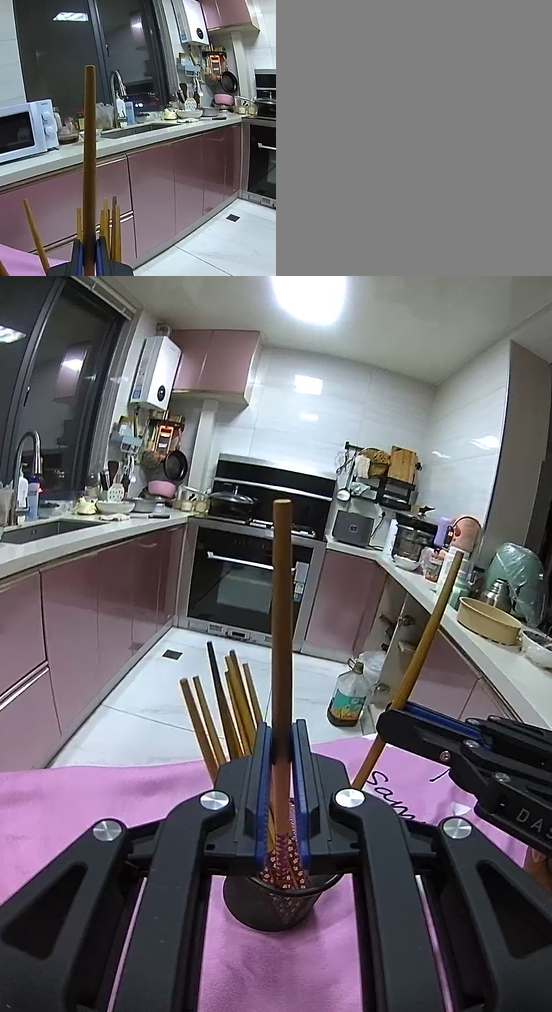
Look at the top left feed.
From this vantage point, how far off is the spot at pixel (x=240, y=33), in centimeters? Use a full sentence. In this image, the depth of the spot at pixel (x=240, y=33) is roughly 215.5 cm.
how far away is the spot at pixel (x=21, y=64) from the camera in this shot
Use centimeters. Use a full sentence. Measured from the camera, the spot at pixel (x=21, y=64) is 131.5 cm away.
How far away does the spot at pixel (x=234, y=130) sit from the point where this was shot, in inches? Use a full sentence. The range from the camera to the spot at pixel (x=234, y=130) is 75.3 in.
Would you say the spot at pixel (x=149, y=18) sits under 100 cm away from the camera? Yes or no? no
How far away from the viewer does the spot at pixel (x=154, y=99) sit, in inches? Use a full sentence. Looking through the camera, the spot at pixel (x=154, y=99) is about 85.8 in away.
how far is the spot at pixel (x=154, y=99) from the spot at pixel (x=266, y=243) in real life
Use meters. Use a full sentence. The direct distance between the spot at pixel (x=266, y=243) and the spot at pixel (x=154, y=99) works out to 1.508 m.
